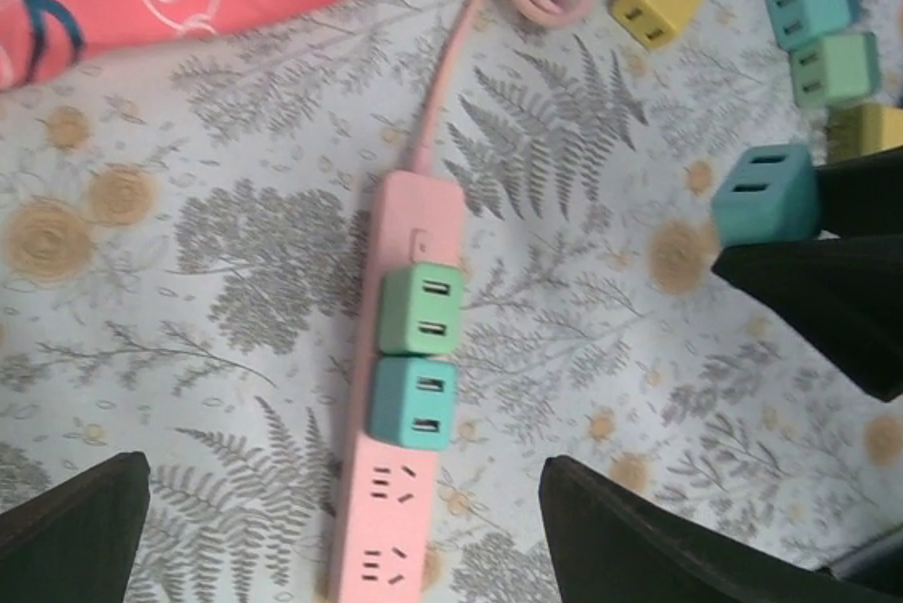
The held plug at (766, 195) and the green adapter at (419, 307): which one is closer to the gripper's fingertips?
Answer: green adapter
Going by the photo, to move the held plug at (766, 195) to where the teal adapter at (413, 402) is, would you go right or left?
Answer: left
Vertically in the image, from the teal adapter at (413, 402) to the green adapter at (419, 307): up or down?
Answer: up
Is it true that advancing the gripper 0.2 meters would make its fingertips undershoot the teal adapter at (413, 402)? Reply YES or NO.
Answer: NO
